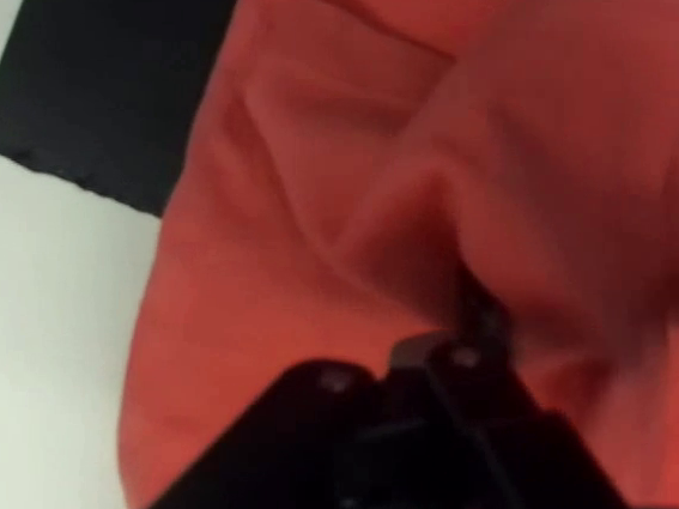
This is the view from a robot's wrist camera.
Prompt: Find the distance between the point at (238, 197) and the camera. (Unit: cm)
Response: 17.1 centimeters.

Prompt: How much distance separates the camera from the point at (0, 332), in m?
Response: 0.206 meters.

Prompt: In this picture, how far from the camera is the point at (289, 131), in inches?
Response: 6.6 inches.

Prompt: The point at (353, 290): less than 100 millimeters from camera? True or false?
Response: False.

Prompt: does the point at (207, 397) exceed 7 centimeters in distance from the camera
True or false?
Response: True.

